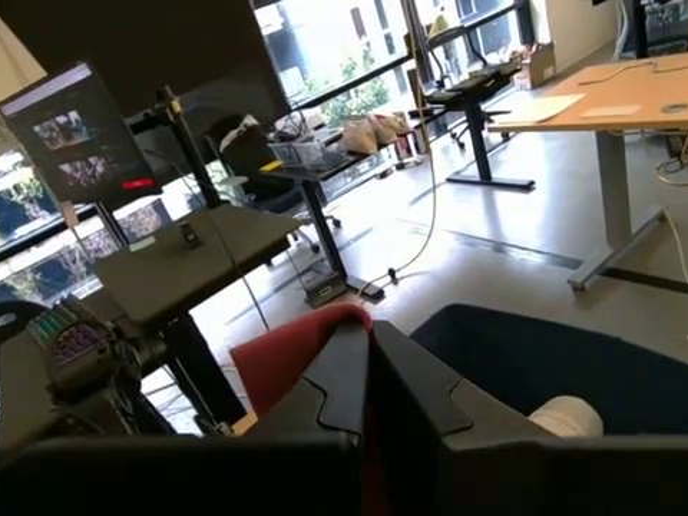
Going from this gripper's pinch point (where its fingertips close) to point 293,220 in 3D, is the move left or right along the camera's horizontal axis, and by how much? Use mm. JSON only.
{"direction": "left", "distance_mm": 138}

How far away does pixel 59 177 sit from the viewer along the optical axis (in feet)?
4.158

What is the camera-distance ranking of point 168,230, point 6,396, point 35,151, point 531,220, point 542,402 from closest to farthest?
point 542,402 < point 6,396 < point 35,151 < point 168,230 < point 531,220

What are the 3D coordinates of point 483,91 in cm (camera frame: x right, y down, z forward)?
(82.3, -98.8, 277.2)

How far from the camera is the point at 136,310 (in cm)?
104.2

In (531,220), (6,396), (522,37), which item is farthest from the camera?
(522,37)

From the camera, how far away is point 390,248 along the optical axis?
3025 millimetres

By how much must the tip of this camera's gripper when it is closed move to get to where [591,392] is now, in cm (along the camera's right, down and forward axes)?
(25.8, 12.4, 39.4)

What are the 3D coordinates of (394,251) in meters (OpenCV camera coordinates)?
(0.320, -0.041, 2.966)

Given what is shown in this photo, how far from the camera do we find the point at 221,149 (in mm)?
3220

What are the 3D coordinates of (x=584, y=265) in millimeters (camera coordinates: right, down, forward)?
(1105, 37, 2178)

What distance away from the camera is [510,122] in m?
1.931

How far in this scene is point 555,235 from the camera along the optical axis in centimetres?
254.2

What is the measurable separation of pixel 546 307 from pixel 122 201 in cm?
177.4

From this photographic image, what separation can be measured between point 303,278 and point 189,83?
5.295 feet

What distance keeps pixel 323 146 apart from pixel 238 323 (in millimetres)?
1241

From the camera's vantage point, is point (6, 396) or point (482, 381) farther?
point (6, 396)

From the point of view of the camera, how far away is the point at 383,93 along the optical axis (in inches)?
163.27

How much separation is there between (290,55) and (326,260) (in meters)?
1.764

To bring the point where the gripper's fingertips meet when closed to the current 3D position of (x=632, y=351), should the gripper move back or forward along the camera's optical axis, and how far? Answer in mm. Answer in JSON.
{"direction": "forward", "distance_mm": 346}

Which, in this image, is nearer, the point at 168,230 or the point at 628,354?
the point at 628,354

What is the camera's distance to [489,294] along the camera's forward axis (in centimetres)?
230.4

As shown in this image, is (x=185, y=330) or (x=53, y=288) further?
(x=53, y=288)

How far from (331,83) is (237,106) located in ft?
3.056

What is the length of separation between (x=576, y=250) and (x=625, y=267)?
0.261 meters

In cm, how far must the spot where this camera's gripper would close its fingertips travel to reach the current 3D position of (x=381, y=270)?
272.6

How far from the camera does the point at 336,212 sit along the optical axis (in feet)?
12.756
